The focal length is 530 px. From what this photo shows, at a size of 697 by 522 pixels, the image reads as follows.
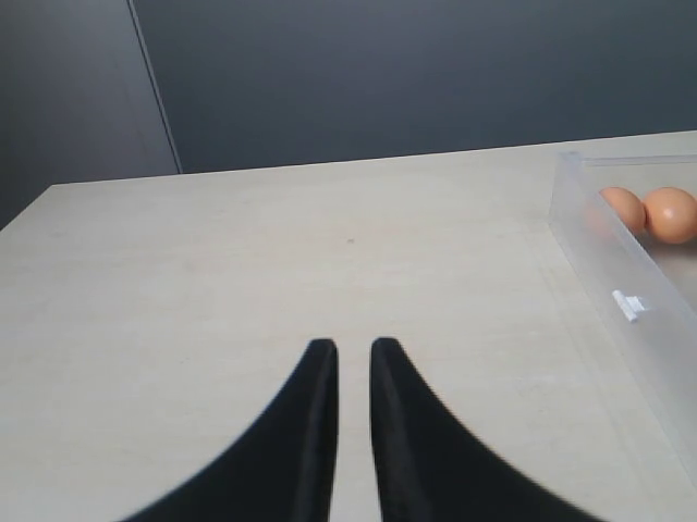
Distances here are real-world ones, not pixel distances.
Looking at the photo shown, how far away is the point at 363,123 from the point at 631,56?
49.5 cm

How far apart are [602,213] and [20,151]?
3.380ft

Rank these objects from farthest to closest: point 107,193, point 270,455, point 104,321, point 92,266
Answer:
1. point 107,193
2. point 92,266
3. point 104,321
4. point 270,455

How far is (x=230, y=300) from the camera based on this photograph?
1.520 ft

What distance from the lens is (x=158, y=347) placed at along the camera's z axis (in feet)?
1.372

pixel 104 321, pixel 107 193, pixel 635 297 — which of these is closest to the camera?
pixel 635 297

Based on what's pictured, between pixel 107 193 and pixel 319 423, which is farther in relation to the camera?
pixel 107 193

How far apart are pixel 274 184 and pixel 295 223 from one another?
0.107 m

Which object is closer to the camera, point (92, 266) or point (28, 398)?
point (28, 398)

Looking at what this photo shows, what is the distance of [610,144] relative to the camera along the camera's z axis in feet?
2.254

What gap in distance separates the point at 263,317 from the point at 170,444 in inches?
5.05

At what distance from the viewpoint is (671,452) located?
0.998 ft

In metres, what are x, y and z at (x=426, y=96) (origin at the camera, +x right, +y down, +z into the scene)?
(0.151, -0.266, 1.013)

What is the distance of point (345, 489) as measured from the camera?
0.298 meters

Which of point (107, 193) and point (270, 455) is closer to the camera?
point (270, 455)

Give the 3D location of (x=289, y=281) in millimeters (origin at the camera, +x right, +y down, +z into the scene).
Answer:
(-52, 40, 483)

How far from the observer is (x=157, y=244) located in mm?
560

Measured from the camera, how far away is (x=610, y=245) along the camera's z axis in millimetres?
390

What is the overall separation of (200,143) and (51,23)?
1.025 feet

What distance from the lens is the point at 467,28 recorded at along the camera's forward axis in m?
0.943

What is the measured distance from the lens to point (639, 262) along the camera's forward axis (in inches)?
13.48

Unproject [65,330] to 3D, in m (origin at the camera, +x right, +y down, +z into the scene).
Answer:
(-0.233, 0.077, 0.449)

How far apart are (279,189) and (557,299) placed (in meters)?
0.349
